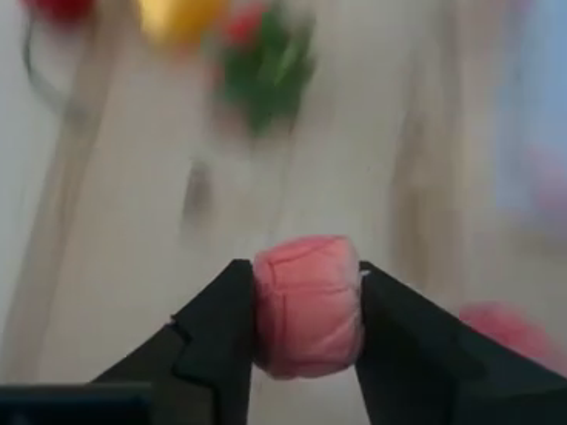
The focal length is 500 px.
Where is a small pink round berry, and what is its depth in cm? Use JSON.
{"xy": [305, 305], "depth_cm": 9.2}
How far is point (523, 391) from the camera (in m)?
0.056
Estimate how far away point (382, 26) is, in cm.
18.7
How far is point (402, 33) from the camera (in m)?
0.187
